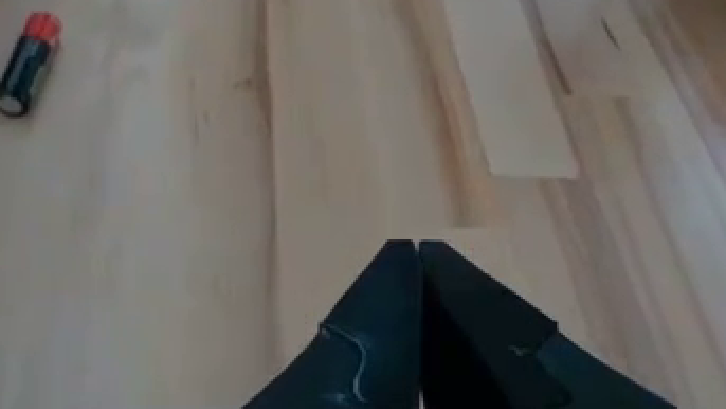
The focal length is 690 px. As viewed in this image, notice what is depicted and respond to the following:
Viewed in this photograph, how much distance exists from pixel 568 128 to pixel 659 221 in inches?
2.25

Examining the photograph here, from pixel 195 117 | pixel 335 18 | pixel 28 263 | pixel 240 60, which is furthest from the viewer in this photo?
pixel 335 18

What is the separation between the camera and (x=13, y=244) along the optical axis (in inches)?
9.30

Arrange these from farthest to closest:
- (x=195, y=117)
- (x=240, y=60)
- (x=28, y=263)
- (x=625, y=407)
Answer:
(x=240, y=60) → (x=195, y=117) → (x=28, y=263) → (x=625, y=407)

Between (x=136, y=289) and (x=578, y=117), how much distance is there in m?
0.21

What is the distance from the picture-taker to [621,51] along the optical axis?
1.175 ft

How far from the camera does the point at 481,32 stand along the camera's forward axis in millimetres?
347

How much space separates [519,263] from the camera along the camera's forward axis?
0.887 feet

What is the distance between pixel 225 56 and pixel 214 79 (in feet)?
0.05

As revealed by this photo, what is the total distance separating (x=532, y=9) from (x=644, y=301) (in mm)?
171

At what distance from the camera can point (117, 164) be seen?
0.861 ft

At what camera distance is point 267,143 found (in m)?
0.28

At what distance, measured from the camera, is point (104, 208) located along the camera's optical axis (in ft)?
0.82

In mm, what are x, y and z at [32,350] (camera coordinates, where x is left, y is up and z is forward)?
(105, -46, 218)

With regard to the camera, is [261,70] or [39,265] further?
[261,70]

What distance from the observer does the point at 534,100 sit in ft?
1.07

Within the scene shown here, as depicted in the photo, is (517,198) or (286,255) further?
(517,198)

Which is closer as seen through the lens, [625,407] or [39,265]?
[625,407]

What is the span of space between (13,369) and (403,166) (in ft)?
0.53

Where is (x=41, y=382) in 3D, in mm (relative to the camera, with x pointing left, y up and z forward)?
(99, -55, 213)

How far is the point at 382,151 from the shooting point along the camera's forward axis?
0.951 feet

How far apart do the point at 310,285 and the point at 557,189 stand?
118 mm

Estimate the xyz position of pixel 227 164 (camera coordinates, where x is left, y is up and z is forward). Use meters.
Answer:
(0.054, 0.016, 0.272)
